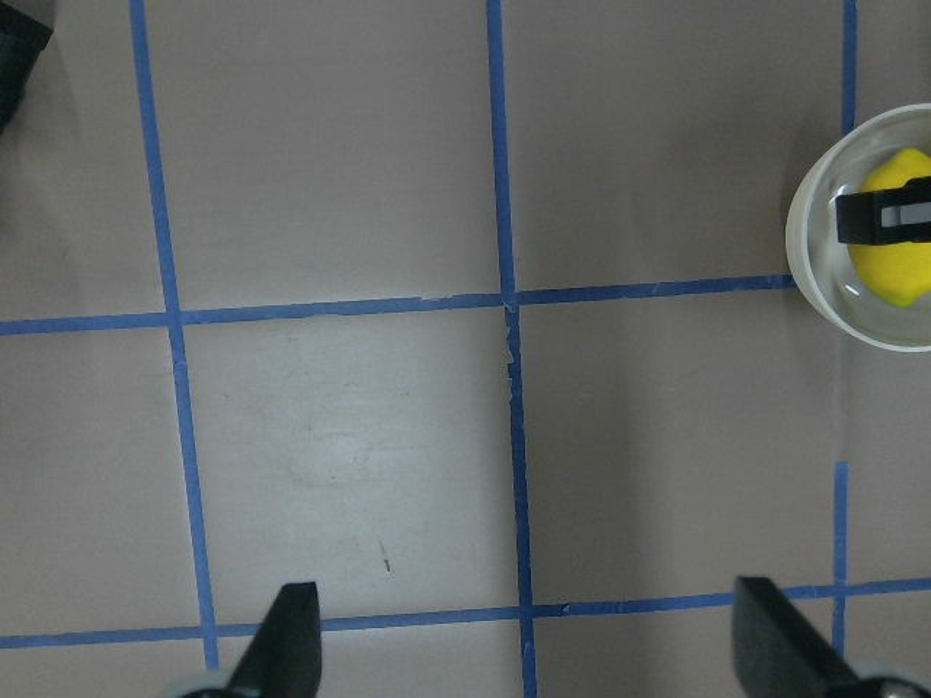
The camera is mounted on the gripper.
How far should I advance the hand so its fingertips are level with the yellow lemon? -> Approximately 0.280 meters
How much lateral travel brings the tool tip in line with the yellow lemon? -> 0.255 meters right
